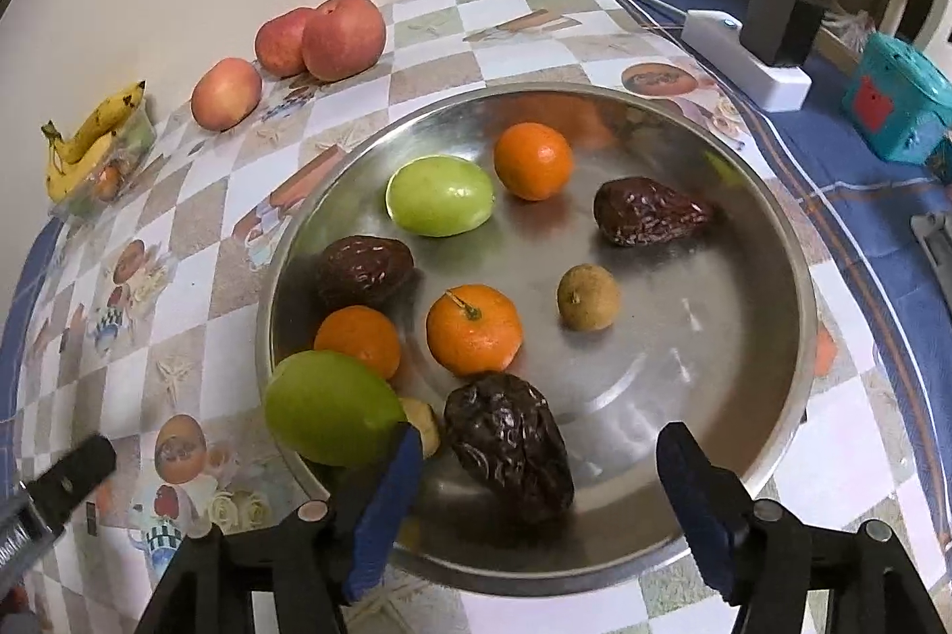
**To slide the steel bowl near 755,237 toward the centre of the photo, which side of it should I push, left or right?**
right

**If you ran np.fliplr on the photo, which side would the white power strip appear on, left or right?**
left

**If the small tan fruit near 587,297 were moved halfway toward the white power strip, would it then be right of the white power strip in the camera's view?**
no

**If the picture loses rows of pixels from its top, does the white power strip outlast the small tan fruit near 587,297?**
no

